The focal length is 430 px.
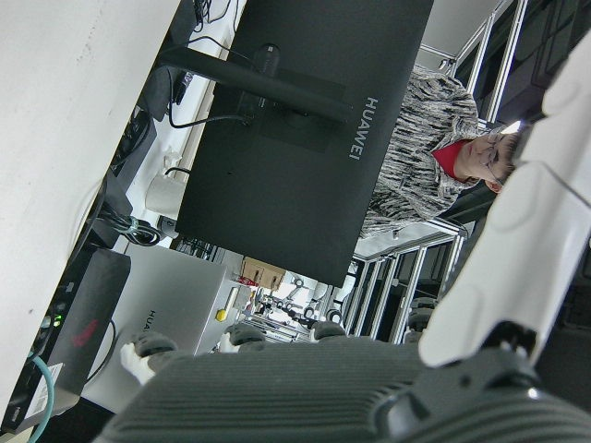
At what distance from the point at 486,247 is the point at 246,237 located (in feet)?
2.042

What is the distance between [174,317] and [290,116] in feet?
1.362

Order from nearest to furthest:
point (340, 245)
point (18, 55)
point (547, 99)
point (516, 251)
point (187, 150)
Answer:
1. point (516, 251)
2. point (547, 99)
3. point (18, 55)
4. point (340, 245)
5. point (187, 150)

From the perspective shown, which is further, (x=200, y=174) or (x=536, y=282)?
(x=200, y=174)

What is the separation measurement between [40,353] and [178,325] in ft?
0.872

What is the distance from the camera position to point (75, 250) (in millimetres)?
515

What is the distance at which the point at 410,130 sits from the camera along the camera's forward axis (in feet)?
4.575

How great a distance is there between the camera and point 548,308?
12.9 centimetres

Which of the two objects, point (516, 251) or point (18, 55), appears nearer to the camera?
point (516, 251)

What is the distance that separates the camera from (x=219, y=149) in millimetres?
736

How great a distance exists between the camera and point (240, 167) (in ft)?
2.394

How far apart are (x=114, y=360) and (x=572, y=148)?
2.656 feet

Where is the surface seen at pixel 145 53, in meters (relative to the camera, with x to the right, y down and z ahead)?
(-0.180, -0.203, 0.508)

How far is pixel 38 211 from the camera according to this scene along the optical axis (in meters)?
0.414

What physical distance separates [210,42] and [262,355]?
2.887 ft

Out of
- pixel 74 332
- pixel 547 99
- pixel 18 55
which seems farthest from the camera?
pixel 74 332

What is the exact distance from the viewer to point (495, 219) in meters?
0.126

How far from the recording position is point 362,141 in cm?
70.7

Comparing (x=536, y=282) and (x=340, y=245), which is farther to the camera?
(x=340, y=245)

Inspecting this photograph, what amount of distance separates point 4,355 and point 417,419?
48.7 centimetres

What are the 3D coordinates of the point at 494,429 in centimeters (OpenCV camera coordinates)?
(3.9, 4.0, 8.3)

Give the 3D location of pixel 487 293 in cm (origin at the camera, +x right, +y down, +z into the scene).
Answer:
(5.0, 1.8, 11.3)

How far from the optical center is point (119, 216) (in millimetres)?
626
